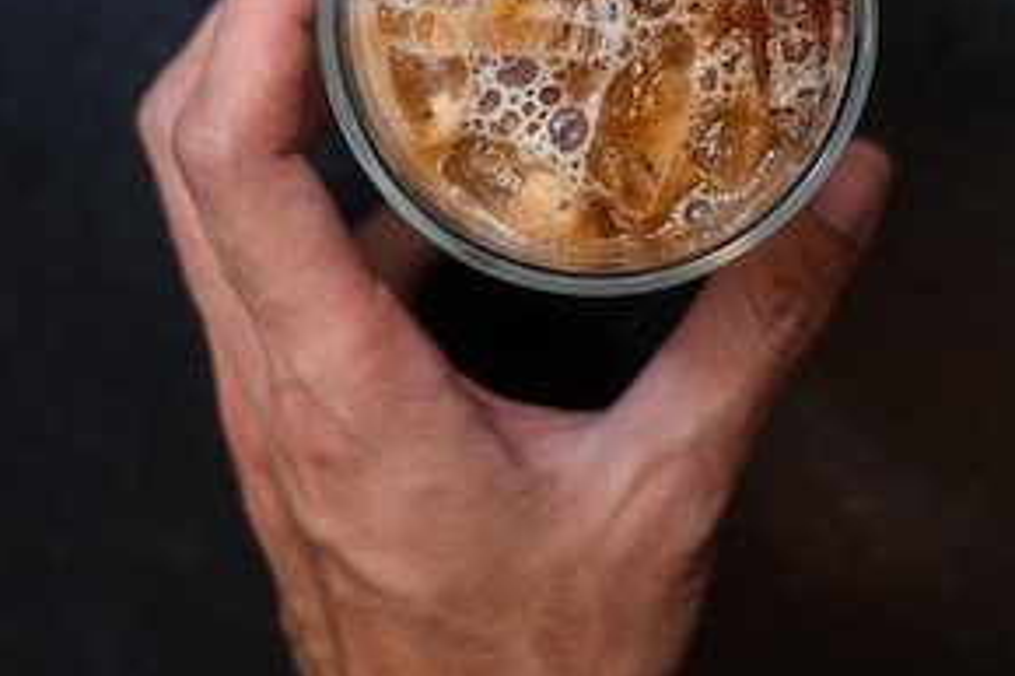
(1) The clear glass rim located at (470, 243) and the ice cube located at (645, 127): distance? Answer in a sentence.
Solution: The Euclidean distance from the clear glass rim located at (470, 243) to the ice cube located at (645, 127) measures 1.2 inches.
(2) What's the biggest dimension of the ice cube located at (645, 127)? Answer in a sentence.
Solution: In real life, the ice cube located at (645, 127) is about 1.1 inches long.
